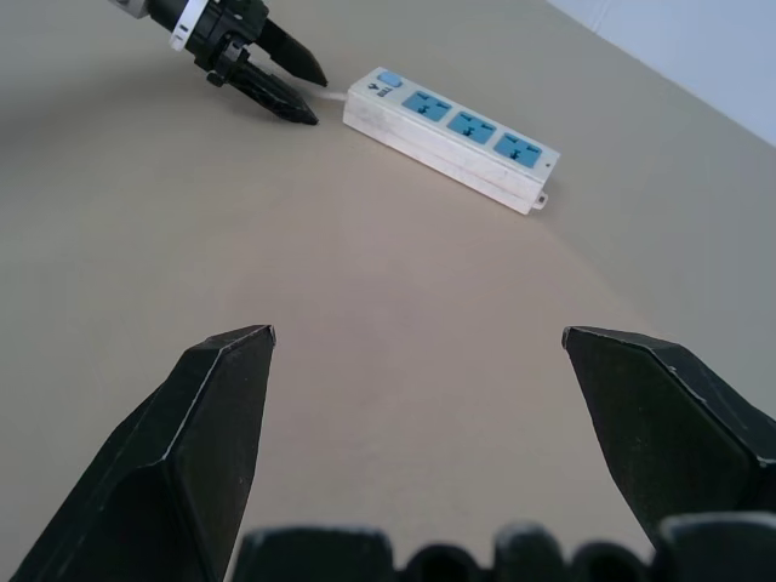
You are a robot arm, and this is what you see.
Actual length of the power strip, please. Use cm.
16.5
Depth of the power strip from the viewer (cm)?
35.7
